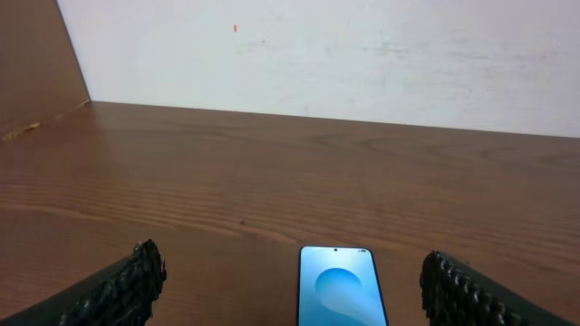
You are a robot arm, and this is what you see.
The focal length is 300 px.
Find the distance between the point at [396, 132] and the camera. [metres] Leave out the unit.
0.564
The point at [181, 91] vs the point at [323, 291], which is nearer the lens?
point at [323, 291]
How long would a straight line from the point at [488, 98] to the point at [181, 91] be? [metres] Leave out the unit.
0.613
Estimate the distance from the camera to the point at [464, 177]. [metres] Leave out the unit.
0.436
Which of the point at [488, 98] or the point at [267, 199] is the shorter distance from the camera?
point at [267, 199]
What is the distance between the camera and the point at [24, 278]? [metres] Leave out the unit.
0.274
